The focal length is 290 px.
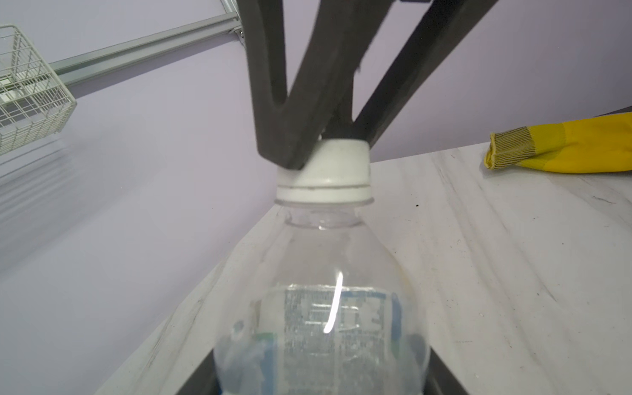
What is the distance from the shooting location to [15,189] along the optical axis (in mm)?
409

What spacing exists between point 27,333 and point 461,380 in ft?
1.777

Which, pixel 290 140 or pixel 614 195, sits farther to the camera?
pixel 614 195

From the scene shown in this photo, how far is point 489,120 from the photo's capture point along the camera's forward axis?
0.528 meters

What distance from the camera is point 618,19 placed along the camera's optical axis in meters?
0.378

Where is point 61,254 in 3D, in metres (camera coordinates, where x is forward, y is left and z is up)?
(0.439, 0.377, -0.079)

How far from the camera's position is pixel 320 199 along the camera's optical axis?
78mm

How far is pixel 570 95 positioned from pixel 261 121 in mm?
581

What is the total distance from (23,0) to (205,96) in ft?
0.926

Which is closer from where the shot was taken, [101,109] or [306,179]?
[306,179]

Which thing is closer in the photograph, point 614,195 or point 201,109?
point 614,195

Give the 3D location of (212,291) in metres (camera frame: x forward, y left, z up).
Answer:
(0.507, 0.178, -0.151)

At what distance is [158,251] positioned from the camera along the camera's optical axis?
534 mm

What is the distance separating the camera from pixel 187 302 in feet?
1.694

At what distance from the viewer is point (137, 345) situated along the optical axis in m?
0.502

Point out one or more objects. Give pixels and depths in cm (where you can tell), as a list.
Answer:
- white cap (325, 176): 7.7 cm
- clear bottle (320, 291)

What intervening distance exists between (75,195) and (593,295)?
0.642m

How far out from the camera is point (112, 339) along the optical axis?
47.7 centimetres
